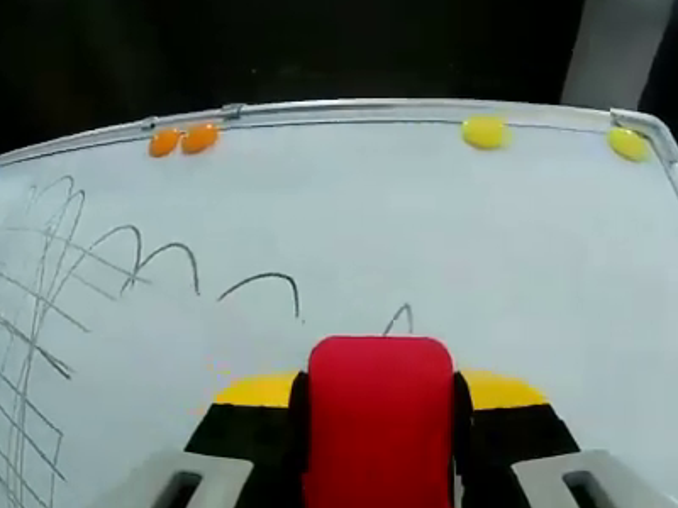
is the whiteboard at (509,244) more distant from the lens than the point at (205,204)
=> No
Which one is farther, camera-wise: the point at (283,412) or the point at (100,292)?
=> The point at (100,292)
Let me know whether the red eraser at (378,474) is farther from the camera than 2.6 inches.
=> Yes
